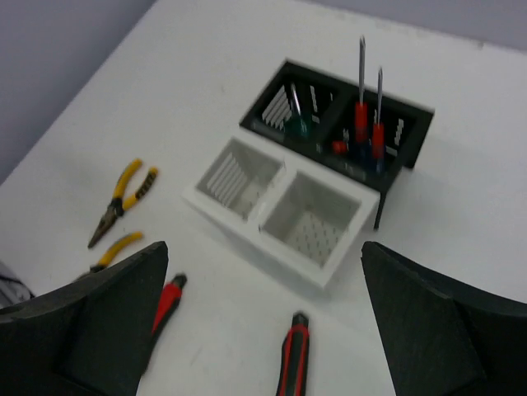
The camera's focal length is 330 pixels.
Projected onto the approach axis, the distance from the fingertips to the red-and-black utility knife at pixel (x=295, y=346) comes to 4 cm.
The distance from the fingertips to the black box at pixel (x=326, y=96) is 29 cm.
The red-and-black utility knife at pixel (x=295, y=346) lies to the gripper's right.
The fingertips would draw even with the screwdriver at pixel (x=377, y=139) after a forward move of 21 cm.
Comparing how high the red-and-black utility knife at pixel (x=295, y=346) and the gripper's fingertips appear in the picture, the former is lower.
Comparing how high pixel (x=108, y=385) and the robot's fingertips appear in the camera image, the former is lower.
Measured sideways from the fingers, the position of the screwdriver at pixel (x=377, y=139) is 13 cm to the right.
